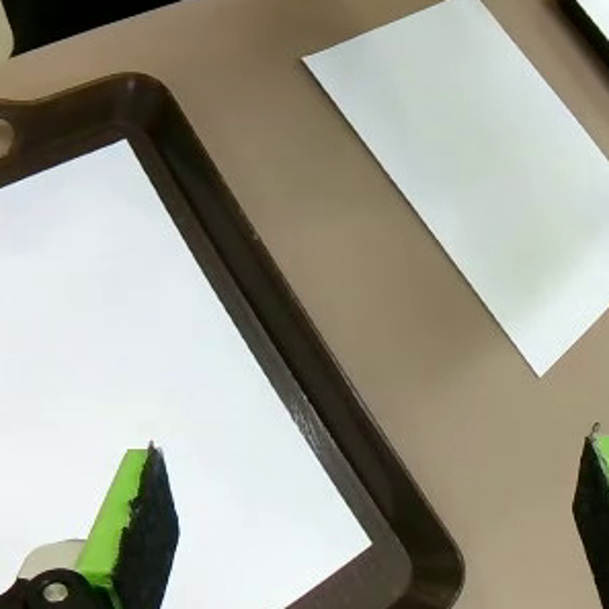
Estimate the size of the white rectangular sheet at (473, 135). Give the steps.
True size ~ 29.1 cm
Opposite edges: (390, 24), (603, 308)
Apparent size = sqrt((603 - 390)**2 + (308 - 24)**2) = 355 px
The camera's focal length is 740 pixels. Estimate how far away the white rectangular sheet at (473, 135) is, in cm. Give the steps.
Depth = focal length * true size / apparent size = 740 * 29.1 / 355 = 60.7 cm
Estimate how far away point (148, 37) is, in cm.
50.7
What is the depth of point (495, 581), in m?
0.437
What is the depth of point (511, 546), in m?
0.452
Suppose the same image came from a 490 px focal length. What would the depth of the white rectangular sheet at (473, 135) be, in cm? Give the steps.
Depth = focal length * true size / apparent size = 490 * 29.1 / 355 = 40.2 cm
